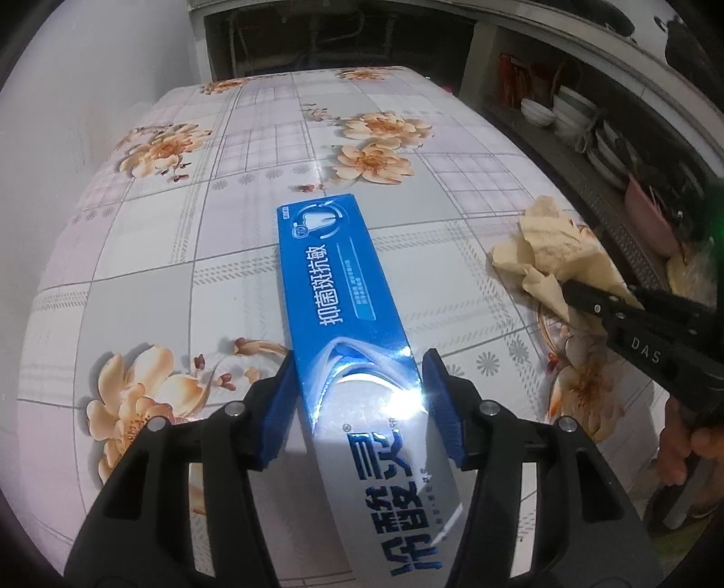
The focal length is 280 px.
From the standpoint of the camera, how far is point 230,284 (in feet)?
0.513

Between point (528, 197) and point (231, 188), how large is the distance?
0.278 meters

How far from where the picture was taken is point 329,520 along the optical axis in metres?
0.094

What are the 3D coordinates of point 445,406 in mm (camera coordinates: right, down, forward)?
(28, 40, 85)

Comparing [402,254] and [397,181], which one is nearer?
[402,254]

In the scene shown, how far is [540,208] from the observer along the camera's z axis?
0.190 metres

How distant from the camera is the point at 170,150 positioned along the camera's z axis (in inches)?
9.48

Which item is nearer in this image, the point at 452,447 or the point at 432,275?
the point at 452,447

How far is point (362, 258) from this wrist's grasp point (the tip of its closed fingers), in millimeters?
49

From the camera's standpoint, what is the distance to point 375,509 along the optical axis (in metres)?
0.074

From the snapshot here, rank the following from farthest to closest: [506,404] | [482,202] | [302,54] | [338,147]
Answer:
[302,54], [338,147], [482,202], [506,404]

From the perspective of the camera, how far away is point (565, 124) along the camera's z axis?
1.990ft

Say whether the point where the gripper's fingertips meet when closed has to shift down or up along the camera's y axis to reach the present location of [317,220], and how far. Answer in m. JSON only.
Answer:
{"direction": "up", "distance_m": 0.071}

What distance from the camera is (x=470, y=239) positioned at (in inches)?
7.57

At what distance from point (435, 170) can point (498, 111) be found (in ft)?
2.759

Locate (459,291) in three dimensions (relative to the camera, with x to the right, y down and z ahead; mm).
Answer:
(60, 2, 166)

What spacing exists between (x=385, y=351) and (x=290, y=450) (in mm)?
67

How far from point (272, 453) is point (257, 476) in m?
0.055

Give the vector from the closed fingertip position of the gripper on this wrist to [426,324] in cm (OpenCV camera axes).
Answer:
(3.6, -1.4, 2.2)

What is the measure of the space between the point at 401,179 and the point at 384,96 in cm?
23.1

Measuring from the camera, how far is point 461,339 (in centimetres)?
14.9

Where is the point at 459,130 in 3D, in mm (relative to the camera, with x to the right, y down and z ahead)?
(122, -202, 298)

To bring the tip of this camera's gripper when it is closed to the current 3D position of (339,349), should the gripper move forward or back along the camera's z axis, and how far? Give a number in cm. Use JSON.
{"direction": "back", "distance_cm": 2.4}

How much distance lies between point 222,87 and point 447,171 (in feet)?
1.530

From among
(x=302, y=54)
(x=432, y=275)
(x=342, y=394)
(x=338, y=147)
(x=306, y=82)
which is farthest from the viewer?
(x=302, y=54)

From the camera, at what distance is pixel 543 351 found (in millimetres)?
147

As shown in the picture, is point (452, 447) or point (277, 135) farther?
point (277, 135)
